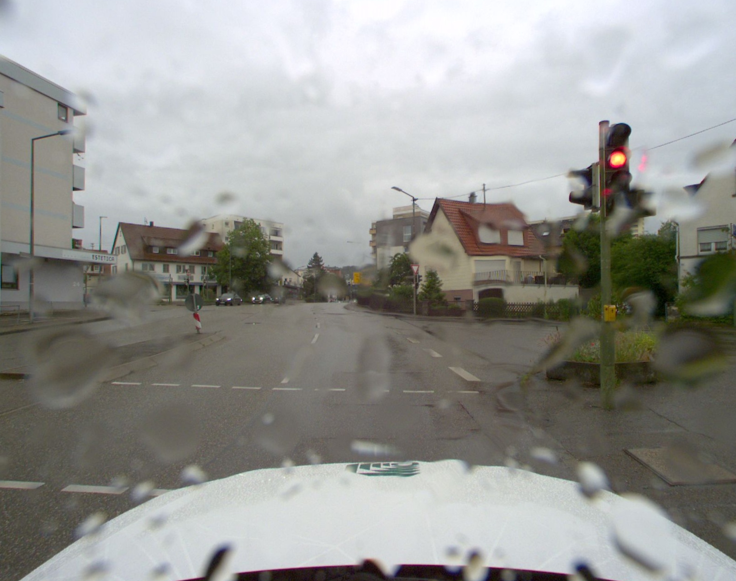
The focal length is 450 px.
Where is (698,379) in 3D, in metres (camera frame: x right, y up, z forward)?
(5.09, -1.35, 6.79)

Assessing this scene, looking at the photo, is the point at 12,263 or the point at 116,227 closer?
the point at 12,263

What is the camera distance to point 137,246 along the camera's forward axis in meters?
71.7

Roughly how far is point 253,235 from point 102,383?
68.1 metres

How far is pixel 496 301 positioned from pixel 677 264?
10.9 m

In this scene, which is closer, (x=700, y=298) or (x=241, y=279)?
(x=700, y=298)

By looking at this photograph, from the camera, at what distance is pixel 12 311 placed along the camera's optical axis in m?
26.7

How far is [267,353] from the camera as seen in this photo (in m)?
11.4

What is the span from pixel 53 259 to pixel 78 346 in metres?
22.1

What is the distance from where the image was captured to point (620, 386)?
21.2 feet

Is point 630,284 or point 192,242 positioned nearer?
point 630,284

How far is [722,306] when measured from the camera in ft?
64.4

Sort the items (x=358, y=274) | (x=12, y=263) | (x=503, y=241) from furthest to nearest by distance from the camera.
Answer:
1. (x=358, y=274)
2. (x=503, y=241)
3. (x=12, y=263)

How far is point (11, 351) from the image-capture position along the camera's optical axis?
11.7 m

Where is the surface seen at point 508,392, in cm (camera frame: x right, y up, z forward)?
(218, -156, 686)

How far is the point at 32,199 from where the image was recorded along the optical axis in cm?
2903

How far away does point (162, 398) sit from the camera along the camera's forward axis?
21.6ft

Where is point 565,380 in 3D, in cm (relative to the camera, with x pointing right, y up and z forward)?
(312, -140, 698)

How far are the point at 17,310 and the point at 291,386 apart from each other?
29.0 m

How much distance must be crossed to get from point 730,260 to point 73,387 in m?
24.0

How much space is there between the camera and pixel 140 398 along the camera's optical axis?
6.55 metres

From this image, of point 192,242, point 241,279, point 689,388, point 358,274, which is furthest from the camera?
point 192,242

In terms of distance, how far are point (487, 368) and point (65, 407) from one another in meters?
7.18
